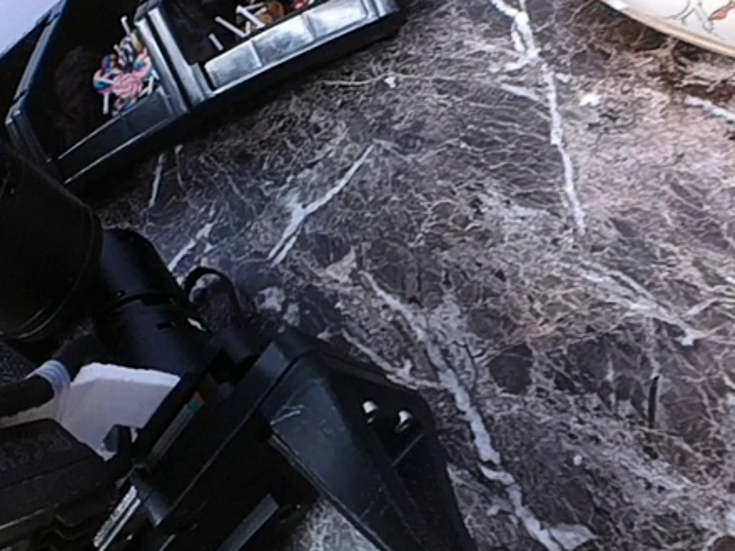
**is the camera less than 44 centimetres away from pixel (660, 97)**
Yes

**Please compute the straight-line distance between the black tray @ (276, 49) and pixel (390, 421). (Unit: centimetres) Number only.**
19.3

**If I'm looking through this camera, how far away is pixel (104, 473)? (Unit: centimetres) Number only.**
11.3

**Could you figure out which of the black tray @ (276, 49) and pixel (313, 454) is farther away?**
black tray @ (276, 49)

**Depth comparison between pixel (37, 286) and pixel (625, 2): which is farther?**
pixel (625, 2)

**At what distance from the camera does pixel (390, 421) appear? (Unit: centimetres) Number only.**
16.5

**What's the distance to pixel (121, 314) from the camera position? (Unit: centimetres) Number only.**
18.9

